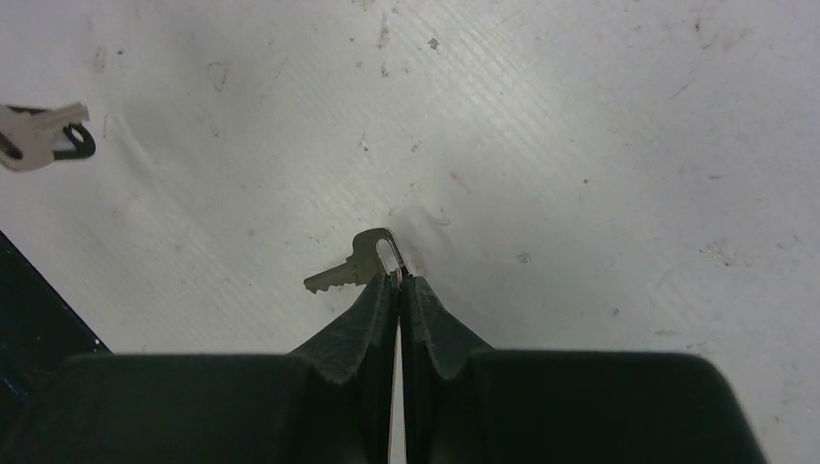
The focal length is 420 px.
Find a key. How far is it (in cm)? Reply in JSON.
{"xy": [363, 265], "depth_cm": 18.6}
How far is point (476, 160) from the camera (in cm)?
17.2
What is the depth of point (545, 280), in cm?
17.6
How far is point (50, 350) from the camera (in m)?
0.224
